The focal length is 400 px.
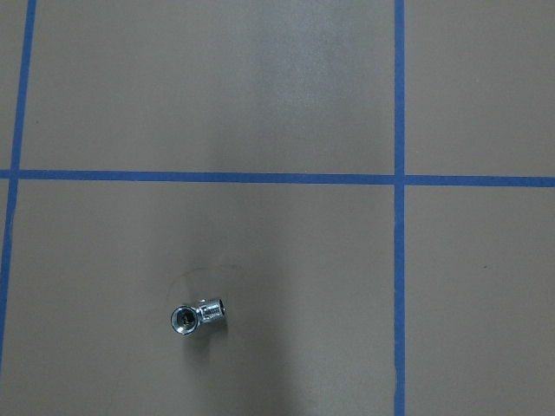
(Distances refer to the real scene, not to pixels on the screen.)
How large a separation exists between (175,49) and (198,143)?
0.105 meters

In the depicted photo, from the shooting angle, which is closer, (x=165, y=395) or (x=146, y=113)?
(x=165, y=395)

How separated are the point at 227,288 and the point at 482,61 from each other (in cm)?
34.8

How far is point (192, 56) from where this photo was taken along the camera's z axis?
1.394ft

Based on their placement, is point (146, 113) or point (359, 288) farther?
point (146, 113)

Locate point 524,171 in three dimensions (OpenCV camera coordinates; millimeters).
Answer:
(245, -35, 396)

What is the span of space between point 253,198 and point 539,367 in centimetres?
32.0

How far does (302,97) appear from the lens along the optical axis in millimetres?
415

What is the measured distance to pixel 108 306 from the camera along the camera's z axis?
0.407 metres

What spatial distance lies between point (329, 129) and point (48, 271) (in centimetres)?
32.5

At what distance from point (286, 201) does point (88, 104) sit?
0.236 metres

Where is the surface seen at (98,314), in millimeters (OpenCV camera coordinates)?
(-182, 110, 407)

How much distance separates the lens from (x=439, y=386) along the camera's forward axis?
38.3cm

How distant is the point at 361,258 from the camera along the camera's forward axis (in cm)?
39.8

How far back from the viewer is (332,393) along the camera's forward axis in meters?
0.388

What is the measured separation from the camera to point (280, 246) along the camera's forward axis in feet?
1.323

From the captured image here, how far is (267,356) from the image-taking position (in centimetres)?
39.4

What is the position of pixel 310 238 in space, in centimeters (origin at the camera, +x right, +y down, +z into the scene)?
(3.2, 3.2, 40.2)

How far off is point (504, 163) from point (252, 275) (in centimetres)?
27.5

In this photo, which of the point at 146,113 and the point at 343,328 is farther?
the point at 146,113

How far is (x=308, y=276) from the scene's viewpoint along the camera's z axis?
39.9cm
